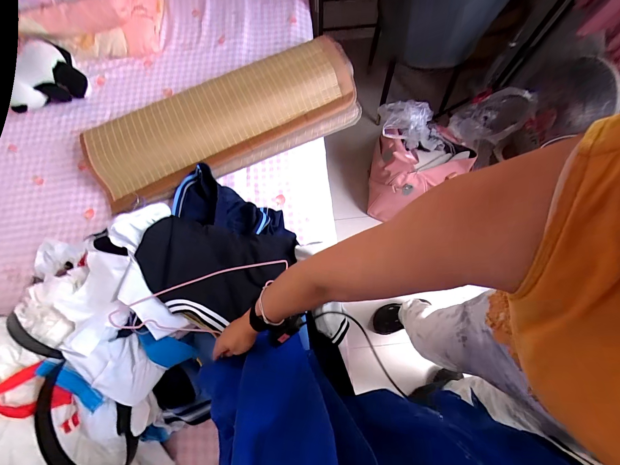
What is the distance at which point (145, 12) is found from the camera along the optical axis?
95.1cm

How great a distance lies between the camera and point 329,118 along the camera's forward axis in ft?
2.857

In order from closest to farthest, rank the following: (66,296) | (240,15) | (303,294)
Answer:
1. (303,294)
2. (66,296)
3. (240,15)

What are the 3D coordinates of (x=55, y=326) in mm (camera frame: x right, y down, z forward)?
(-534, 199, 565)

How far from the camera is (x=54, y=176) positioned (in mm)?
879

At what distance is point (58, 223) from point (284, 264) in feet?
2.439

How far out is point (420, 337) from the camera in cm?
67.9

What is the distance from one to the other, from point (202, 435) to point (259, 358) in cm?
29.2

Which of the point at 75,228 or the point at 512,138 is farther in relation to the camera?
the point at 512,138

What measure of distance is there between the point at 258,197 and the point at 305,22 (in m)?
0.674

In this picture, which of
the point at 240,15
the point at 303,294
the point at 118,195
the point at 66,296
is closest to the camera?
the point at 303,294

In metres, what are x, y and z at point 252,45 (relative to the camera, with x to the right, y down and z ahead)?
(-0.217, -0.700, 1.009)

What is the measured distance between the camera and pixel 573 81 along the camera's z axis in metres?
0.900

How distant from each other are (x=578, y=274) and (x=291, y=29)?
1124 millimetres

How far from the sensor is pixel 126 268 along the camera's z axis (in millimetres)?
592

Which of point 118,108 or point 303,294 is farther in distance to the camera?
point 118,108

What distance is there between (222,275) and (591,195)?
0.625 meters

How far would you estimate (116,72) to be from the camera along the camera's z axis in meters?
0.979

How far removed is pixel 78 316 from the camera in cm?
57.0

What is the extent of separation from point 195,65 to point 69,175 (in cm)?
57.6

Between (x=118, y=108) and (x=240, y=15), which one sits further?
(x=240, y=15)

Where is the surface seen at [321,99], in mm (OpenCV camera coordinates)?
(38, -434, 881)

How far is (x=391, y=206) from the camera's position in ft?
3.797
